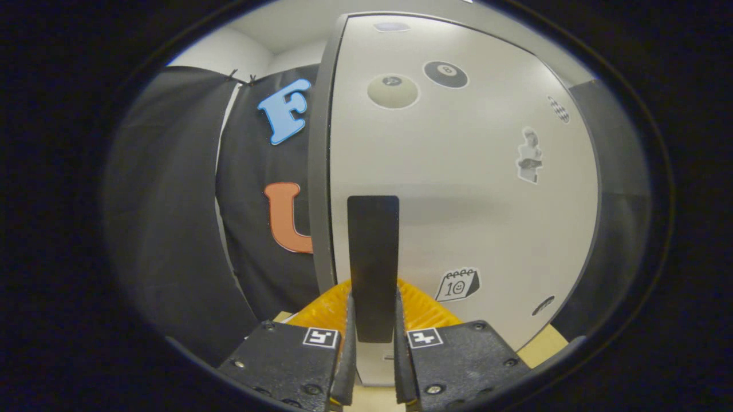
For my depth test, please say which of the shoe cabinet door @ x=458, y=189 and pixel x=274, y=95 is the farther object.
pixel x=274, y=95

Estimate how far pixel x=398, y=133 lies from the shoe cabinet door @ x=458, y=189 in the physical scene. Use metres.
0.067

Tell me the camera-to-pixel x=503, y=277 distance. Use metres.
0.145

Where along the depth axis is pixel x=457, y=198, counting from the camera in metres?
0.135

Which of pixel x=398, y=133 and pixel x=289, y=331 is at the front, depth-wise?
pixel x=289, y=331

